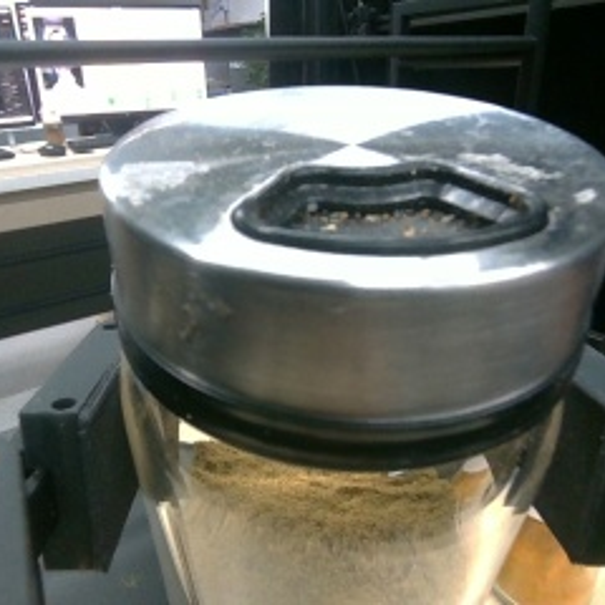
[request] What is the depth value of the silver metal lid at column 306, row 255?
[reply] About 5.0 centimetres.
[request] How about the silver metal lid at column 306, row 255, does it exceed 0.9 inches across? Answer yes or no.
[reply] Yes.
